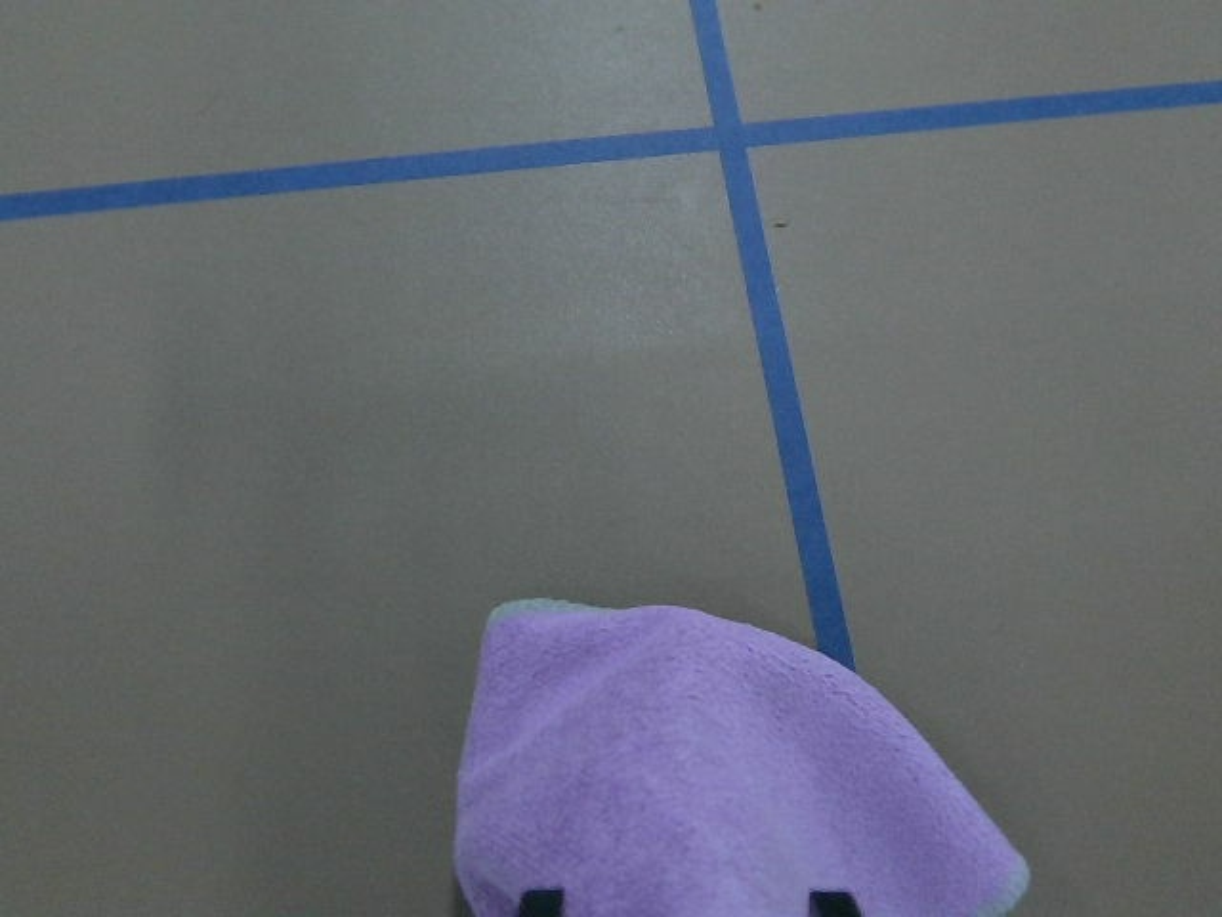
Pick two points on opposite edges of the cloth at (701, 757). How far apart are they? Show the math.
Actual size ≈ 12.3 cm
Endpoints: (461, 757), (940, 757)
Apparent size = 940 − 461 = 479 px
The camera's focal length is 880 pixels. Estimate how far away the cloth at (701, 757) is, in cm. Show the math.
Distance = focal length × actual size ÷ apparent size = 880 × 12.3 ÷ 479 = 22.6 cm
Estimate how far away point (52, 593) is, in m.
0.262
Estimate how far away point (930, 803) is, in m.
0.217
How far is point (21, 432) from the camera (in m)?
0.276
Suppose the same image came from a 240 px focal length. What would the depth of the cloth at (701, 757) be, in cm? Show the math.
Distance = focal length × actual size ÷ apparent size = 240 × 12.3 ÷ 479 = 6.2 cm
